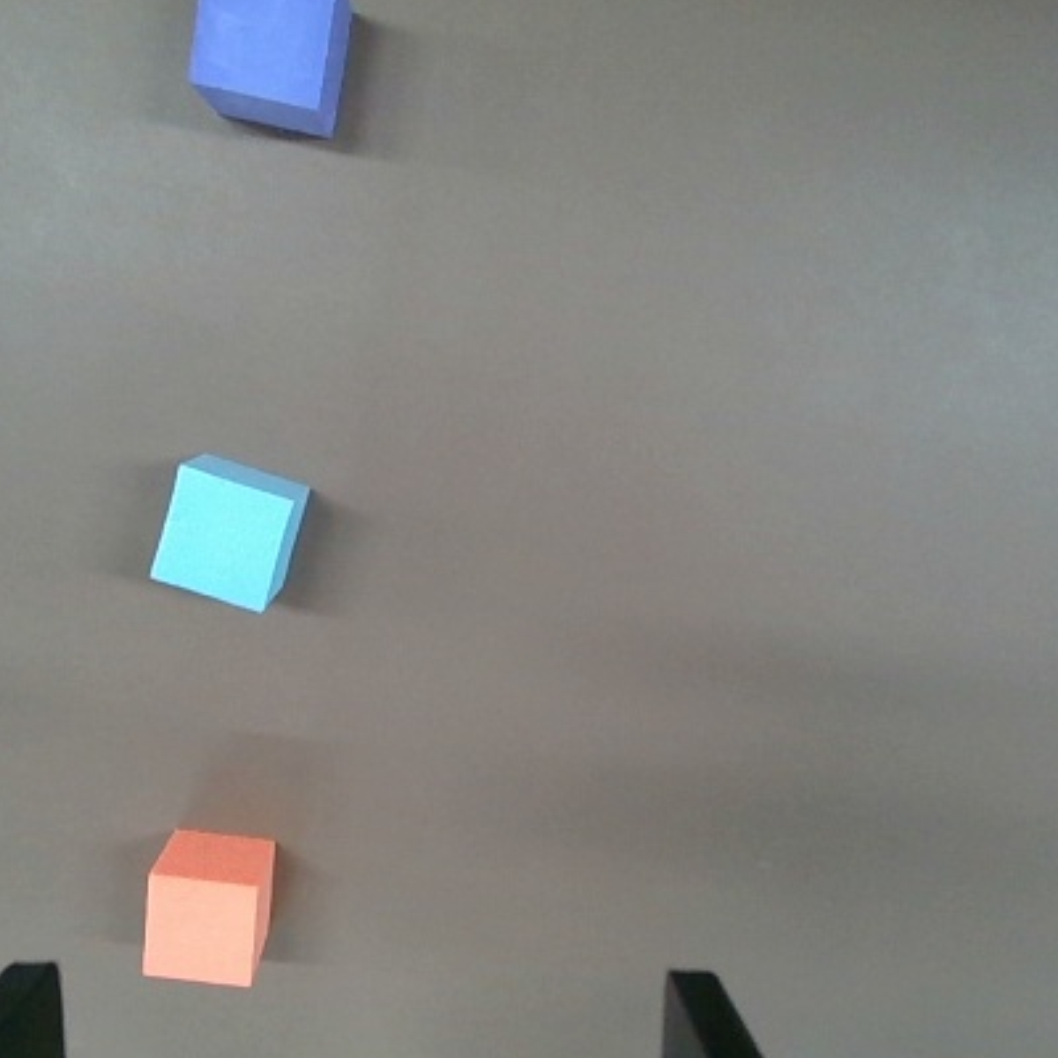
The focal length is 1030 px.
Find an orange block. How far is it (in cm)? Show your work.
Location: (212, 908)
Edges: (199, 983), (218, 831)
Span in pixels = √((218 − 199)² + (983 − 831)²) = 153 px
True span ≈ 8.5 cm
Depth = focal length × true span / span in pixels = 1030 × 8.5 / 153 = 57.2 cm
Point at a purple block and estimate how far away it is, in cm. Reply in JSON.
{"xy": [271, 51], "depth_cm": 45.2}
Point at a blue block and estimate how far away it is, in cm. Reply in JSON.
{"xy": [231, 535], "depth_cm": 50.5}
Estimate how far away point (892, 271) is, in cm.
53.2
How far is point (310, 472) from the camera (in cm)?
55.7
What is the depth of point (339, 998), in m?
0.64
